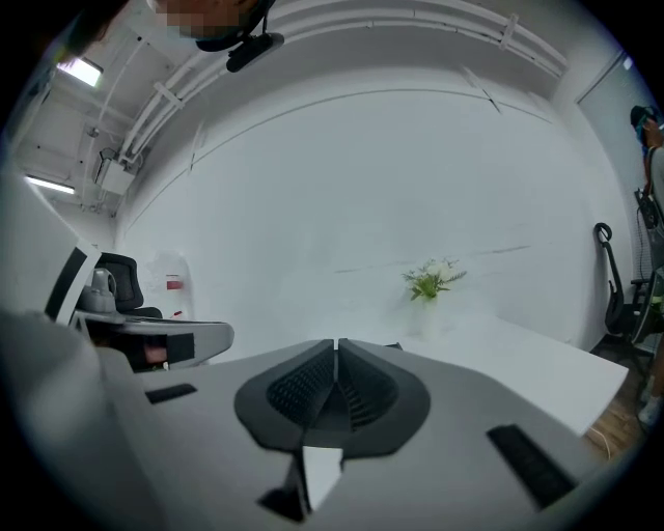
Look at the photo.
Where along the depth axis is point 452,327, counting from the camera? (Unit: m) I'd estimate 0.557 meters.
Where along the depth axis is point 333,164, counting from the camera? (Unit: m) I'd estimate 0.684 meters.
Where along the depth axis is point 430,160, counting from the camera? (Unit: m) I'd estimate 0.598 meters.
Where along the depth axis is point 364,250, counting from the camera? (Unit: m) I'd estimate 0.647 meters.
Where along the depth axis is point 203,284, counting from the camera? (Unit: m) I'd estimate 0.824 meters.
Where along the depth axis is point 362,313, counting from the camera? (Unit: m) I'd estimate 0.642 meters.
